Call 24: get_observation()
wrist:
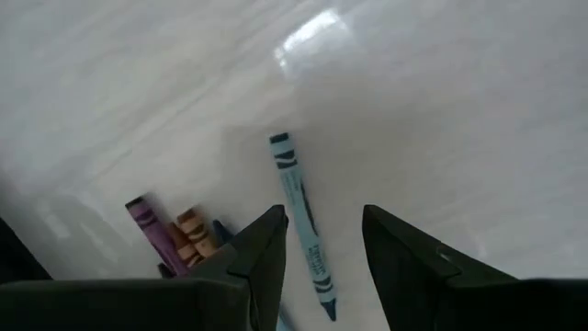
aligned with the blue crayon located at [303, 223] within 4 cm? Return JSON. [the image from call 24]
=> {"result": true}
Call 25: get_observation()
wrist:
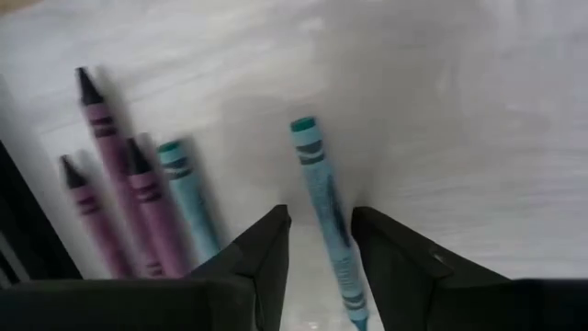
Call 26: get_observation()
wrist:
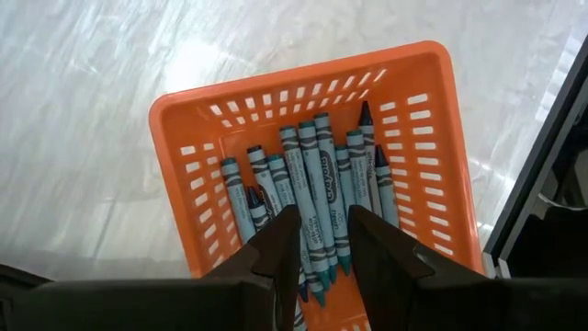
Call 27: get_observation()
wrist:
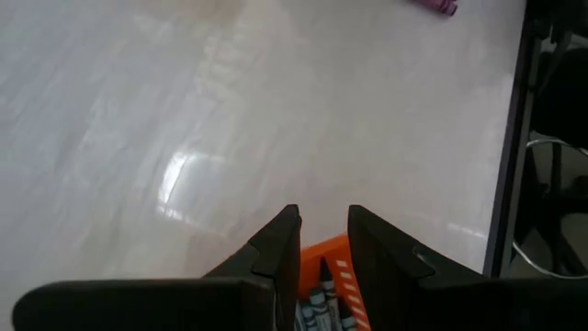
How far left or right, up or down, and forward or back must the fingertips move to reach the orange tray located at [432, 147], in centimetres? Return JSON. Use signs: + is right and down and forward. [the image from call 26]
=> {"right_cm": 4.6, "down_cm": -2.1, "forward_cm": 2.3}
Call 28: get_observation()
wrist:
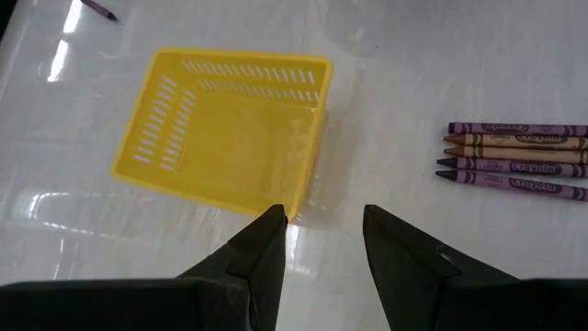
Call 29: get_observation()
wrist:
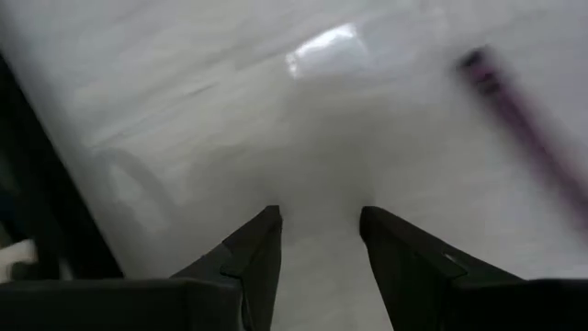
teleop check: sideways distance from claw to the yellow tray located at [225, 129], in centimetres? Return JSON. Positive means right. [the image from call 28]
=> {"right_cm": -7.6}
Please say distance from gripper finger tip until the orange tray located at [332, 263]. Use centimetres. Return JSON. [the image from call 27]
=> {"result_cm": 6.7}
